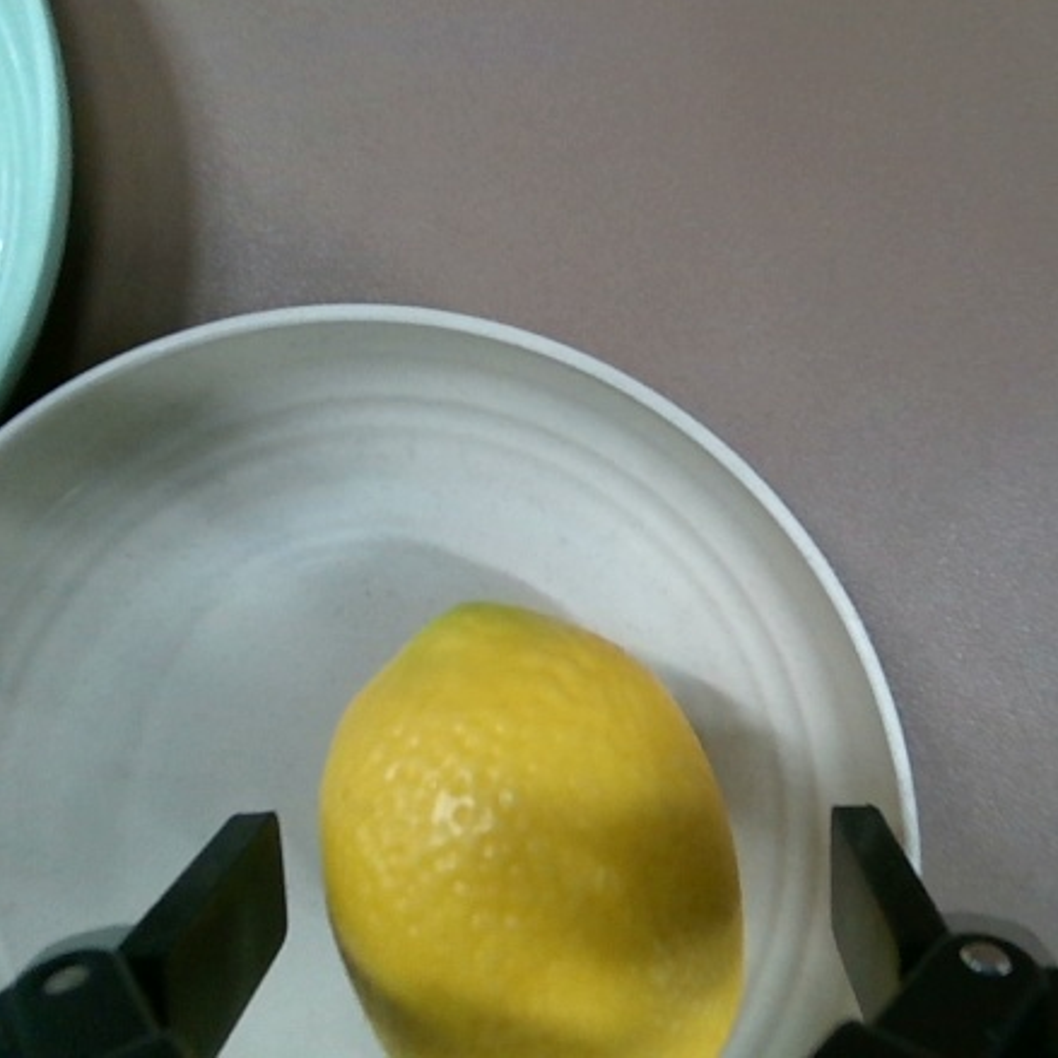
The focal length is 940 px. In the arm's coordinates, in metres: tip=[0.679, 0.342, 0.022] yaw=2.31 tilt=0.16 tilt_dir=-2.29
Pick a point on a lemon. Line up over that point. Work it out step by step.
Lemon: pixel (531, 861)
Spot straight below the gripper: (558, 822)
Offset right in the image ≈ 0.000 m
Offset up in the image ≈ 0.009 m, after correcting for the viewing angle (in raw pixels, the point is below the landing spot)
Image right, in the arm's axes = (cos(yaw), sin(yaw)) = (cos(2.31), sin(2.31)) = (-0.674, 0.739)
Image up, in the arm's axes = (-sin(yaw), cos(yaw)) = (-0.739, -0.674)
Move = offset right * image right + offset up * image up = 0.000 * (-0.674, 0.739) + 0.009 * (-0.739, -0.674) = (-0.007, -0.006) m
Goal = tip + move = (0.679, 0.342) + (-0.007, -0.006) = (0.672, 0.336) m
Distance to move = sqrt((-0.007)^2 + (-0.006)^2) = 0.009 m
Lined up before moving (within 0.02 m)? 0.009 < 0.02, so yes
